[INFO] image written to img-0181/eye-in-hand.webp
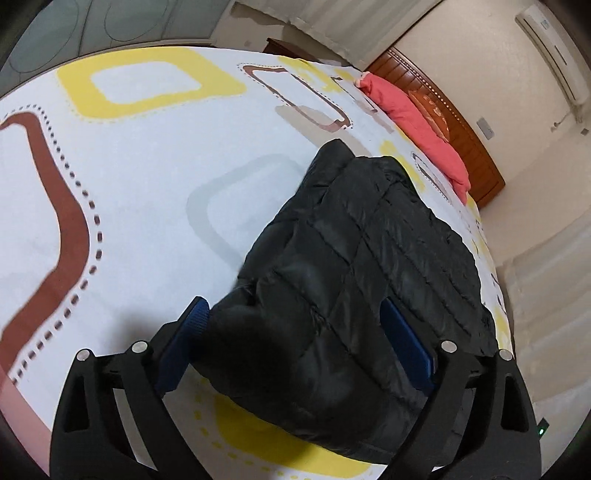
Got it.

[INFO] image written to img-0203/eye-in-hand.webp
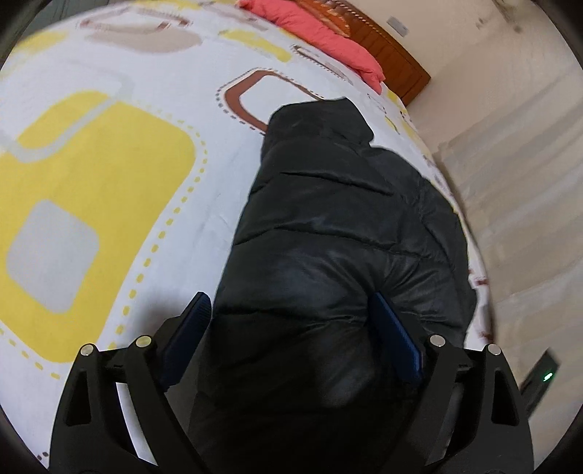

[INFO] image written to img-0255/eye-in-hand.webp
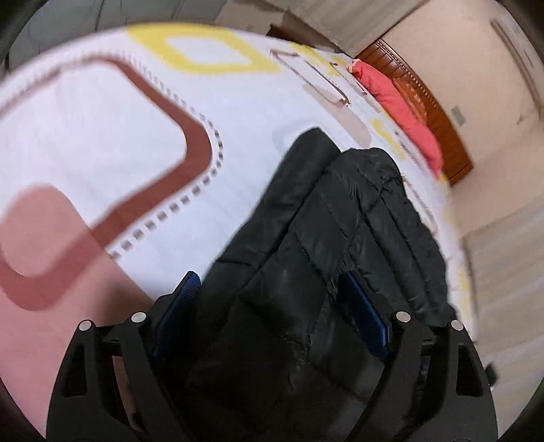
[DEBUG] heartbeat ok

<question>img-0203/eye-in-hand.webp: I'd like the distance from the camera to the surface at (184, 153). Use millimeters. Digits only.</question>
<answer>163</answer>
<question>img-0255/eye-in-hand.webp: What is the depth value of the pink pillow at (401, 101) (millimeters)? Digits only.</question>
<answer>965</answer>
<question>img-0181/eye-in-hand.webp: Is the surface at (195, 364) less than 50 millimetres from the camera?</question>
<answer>No.</answer>
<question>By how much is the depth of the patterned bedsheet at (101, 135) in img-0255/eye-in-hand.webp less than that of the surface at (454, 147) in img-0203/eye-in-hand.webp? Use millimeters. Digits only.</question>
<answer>681</answer>
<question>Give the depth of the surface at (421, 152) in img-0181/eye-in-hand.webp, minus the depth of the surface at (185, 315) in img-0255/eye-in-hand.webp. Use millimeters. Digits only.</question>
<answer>861</answer>
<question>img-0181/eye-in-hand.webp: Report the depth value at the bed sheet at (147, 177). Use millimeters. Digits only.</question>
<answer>142</answer>
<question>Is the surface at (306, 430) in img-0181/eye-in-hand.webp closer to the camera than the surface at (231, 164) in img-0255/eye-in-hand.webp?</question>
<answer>Yes.</answer>
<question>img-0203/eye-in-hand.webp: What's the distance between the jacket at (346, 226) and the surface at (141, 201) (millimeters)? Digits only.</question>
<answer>135</answer>
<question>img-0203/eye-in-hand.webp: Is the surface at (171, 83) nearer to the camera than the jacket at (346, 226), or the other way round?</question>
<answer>jacket at (346, 226)</answer>
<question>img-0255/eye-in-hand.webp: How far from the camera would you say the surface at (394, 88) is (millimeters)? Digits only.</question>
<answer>959</answer>
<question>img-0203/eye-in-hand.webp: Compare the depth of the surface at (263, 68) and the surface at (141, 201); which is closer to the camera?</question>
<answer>surface at (141, 201)</answer>
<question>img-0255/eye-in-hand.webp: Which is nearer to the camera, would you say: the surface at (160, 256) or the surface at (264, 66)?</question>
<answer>surface at (160, 256)</answer>
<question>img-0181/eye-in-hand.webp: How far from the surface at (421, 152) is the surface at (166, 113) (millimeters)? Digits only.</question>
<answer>1124</answer>
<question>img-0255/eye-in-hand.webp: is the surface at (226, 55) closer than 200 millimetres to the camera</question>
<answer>No.</answer>
